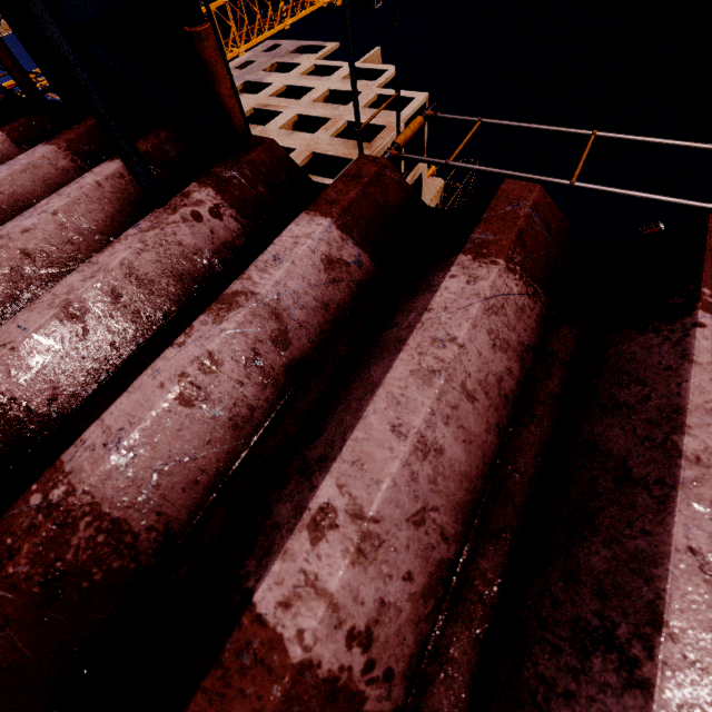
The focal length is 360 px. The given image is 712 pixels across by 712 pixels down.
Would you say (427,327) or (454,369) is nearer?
(454,369)

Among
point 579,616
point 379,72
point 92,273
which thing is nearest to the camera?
point 579,616

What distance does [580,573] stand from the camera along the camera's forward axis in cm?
57

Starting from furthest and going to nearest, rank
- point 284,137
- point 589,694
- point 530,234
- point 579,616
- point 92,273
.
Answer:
point 284,137 > point 92,273 > point 530,234 > point 579,616 > point 589,694

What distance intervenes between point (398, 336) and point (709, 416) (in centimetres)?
57

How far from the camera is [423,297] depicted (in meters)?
0.88

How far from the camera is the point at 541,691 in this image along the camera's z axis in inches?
19.9

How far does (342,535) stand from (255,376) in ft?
1.44

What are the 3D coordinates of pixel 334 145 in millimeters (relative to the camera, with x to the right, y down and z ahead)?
(-1278, -12417, 20969)

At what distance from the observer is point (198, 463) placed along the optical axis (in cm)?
77

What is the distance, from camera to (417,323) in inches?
31.5

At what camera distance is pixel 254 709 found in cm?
47

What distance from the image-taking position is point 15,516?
66 cm

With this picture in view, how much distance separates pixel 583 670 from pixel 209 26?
69.8 inches

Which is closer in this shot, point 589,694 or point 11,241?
point 589,694

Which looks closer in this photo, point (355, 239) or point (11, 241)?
point (355, 239)

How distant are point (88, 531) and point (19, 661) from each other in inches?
8.0

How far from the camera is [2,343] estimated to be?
0.92 m

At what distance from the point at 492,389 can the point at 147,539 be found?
772 mm

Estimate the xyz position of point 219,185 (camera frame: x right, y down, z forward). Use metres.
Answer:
(-0.48, -0.60, 1.26)

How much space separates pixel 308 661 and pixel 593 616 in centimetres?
42

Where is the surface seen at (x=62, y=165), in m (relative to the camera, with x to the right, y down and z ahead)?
(-1.33, -0.86, 1.61)

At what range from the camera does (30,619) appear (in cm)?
61
